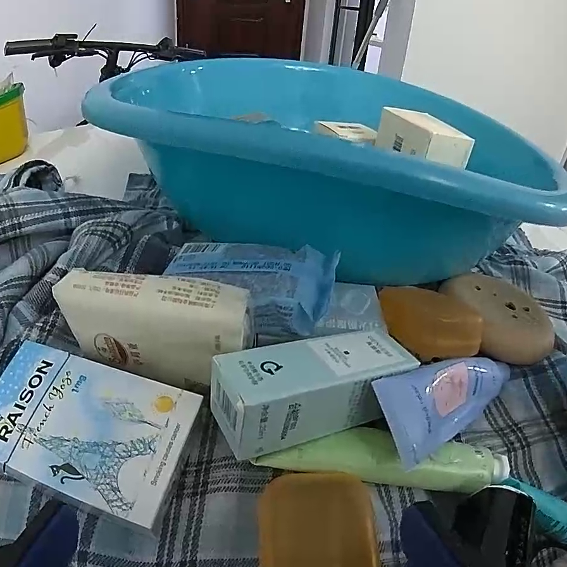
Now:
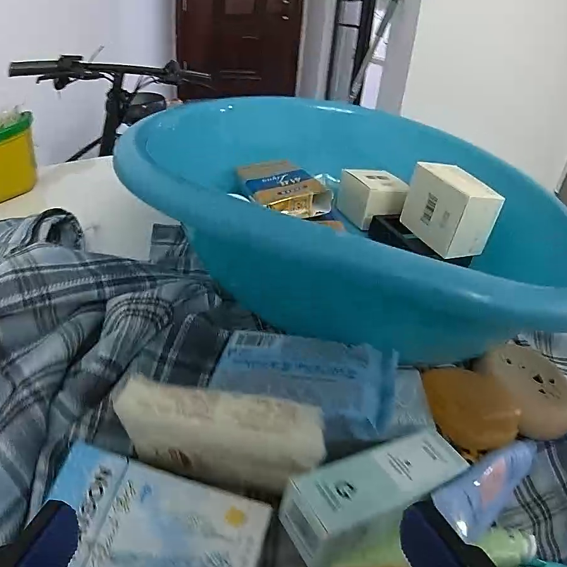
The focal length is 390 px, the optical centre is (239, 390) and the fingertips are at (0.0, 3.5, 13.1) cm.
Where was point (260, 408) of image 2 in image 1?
[185, 285]
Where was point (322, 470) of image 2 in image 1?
[249, 351]
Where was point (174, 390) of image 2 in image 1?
[107, 274]
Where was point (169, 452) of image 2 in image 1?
[105, 341]
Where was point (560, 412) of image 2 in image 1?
[535, 338]
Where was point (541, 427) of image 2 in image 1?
[512, 350]
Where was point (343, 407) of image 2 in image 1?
[276, 294]
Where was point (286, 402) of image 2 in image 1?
[212, 282]
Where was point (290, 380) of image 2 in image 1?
[227, 274]
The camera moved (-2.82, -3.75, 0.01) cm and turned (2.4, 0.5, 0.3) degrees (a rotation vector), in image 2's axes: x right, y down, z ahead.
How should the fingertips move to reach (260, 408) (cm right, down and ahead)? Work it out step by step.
Match in image 1: (185, 285)
Lens distortion: small
Without the rotation = (185, 285) rotated by (-2.4, -0.5, -0.3) degrees = (182, 303)
Disparity in y = 303 - 408 = -105 px
Pixels from centre = 303 - 390 = -87 px
Depth = (focal length * move down - pixels from centre * move ahead) / disparity = (390 * (-3.75) - (-87) * 0.01) / (-105) = (-1462.5 - (-0.87)) / (-105) = -1461.63 / (-105) = 13.9 cm
Right of the camera = (x - centre x) * depth / focal length = (260 - 239) * 13.9 / 390 = 0.7 cm
Down from the camera = (y - centre y) * depth / focal length = (408 - 390) * 13.9 / 390 = 0.6 cm
From the fingertips = (right, down, depth) - fingertips = (0.7, 0.6, 13.9) - (0.0, 3.5, 13.1) = (0.7, -2.9, 0.8) cm
Would the fingertips close on that exact spot? no
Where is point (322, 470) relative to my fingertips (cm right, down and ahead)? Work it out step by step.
Match in image 1: (249, 351)
Lens distortion: small
Without the rotation = (249, 351) rotated by (-2.4, -0.5, -0.3) degrees = (245, 367)
Disparity in y = 367 - 470 = -103 px
Pixels from centre = 367 - 390 = -23 px
Depth = (focal length * move down - pixels from centre * move ahead) / disparity = (390 * (-3.75) - (-23) * 0.01) / (-103) = (-1462.5 - (-0.23)) / (-103) = -1462.27 / (-103) = 14.2 cm
Right of the camera = (x - centre x) * depth / focal length = (322 - 239) * 14.2 / 390 = 3.0 cm
Down from the camera = (y - centre y) * depth / focal length = (470 - 390) * 14.2 / 390 = 2.9 cm
From the fingertips = (right, down, depth) - fingertips = (3.0, 2.9, 14.2) - (0.0, 3.5, 13.1) = (3.0, -0.6, 1.1) cm
Would the fingertips close on that exact spot? maybe
